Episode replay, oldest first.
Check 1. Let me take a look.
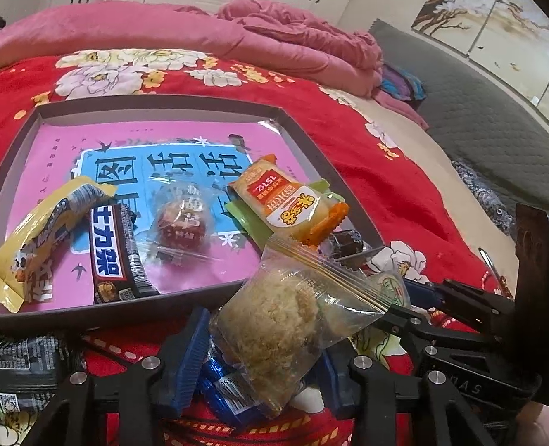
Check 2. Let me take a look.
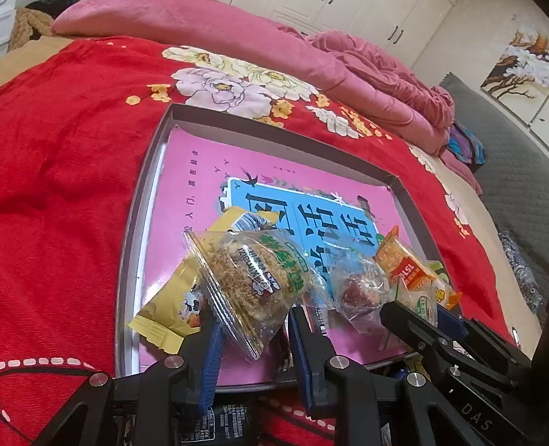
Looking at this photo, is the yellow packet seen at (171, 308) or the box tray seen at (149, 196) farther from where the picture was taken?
The box tray
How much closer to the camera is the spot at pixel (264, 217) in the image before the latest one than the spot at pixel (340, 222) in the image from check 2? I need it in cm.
7.2 cm
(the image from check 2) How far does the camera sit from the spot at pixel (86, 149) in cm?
16.1 cm
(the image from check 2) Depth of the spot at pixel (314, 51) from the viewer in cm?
58.4 cm
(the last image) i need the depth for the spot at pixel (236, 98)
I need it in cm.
31.6 cm
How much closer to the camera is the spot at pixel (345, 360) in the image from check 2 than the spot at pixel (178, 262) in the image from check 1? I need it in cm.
6.8 cm
